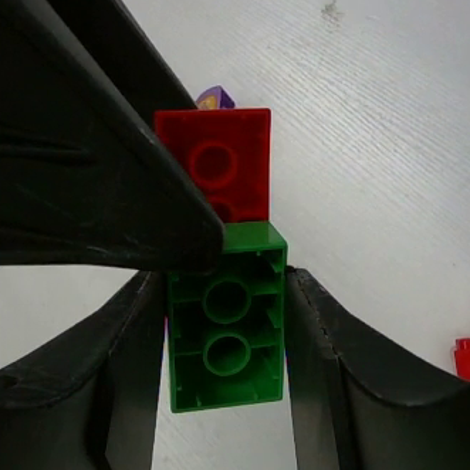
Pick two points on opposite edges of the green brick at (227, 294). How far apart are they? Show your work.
Actual size ~ 5.0 cm
Endpoints: (227, 223), (227, 405)
Apparent size = 405 - 223 = 182 px
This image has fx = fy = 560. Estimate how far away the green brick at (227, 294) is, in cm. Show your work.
Depth = focal length * actual size / apparent size = 560 * 5.0 / 182 = 15.4 cm
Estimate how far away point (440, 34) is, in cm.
35.2
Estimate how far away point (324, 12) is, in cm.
38.0
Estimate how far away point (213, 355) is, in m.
0.15
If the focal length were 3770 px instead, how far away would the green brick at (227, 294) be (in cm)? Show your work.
Depth = focal length * actual size / apparent size = 3770 * 5.0 / 182 = 103.6 cm
